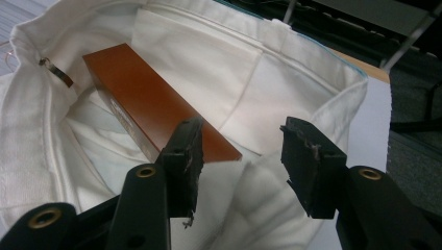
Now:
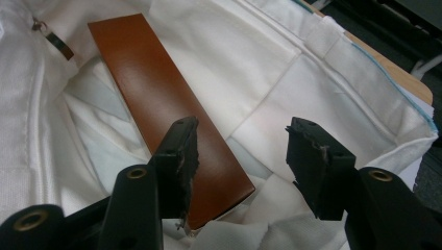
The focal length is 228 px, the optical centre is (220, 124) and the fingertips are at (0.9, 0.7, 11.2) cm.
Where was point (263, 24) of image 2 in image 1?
[226, 36]
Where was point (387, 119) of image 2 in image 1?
[335, 81]
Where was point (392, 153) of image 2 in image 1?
[337, 98]
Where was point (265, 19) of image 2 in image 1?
[227, 31]
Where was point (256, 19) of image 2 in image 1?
[220, 32]
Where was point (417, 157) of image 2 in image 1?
[360, 101]
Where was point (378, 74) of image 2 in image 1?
[321, 51]
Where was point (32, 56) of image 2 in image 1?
[42, 83]
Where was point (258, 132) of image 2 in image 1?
[241, 126]
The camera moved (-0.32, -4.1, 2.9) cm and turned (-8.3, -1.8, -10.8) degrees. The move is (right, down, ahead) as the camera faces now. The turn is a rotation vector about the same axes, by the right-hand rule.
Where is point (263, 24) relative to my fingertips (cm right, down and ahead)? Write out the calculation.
In image 1: (226, 36)
Lens distortion: small
With the camera's turn undone = (226, 36) rotated by (8.3, 1.8, 10.8) degrees = (255, -1)
Parallax in y = -1 - 24 = -25 px
Pixels from centre = -1 - 124 = -125 px
Depth = (focal length · move down - pixels from centre · move ahead) / parallax = (228 · (-4.1) - (-125) · 2.9) / (-25) = (-934.8 - (-362.5)) / (-25) = -572.3 / (-25) = 22.9 cm
Right of the camera ≈ 4.3 cm
Down from the camera ≈ -10.2 cm
Offset = (right, down, depth) - fingertips = (4.3, -10.2, 22.9) - (0.9, 0.7, 11.2) = (3.4, -10.9, 11.7) cm
Between the fingers? no
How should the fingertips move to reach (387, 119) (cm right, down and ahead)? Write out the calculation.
In image 1: (335, 81)
Lens distortion: small
With the camera's turn undone = (335, 81) rotated by (8.3, 1.8, 10.8) degrees = (358, 69)
Parallax in y = 69 - 119 = -50 px
Pixels from centre = 69 - 124 = -55 px
Depth = (focal length · move down - pixels from centre · move ahead) / parallax = (228 · (-4.1) - (-55) · 2.9) / (-50) = (-934.8 - (-159.5)) / (-50) = -775.3 / (-50) = 15.5 cm
Right of the camera ≈ 11.5 cm
Down from the camera ≈ -0.4 cm
Offset = (right, down, depth) - fingertips = (11.5, -0.4, 15.5) - (0.9, 0.7, 11.2) = (10.6, -1.1, 4.3) cm
Between the fingers? no
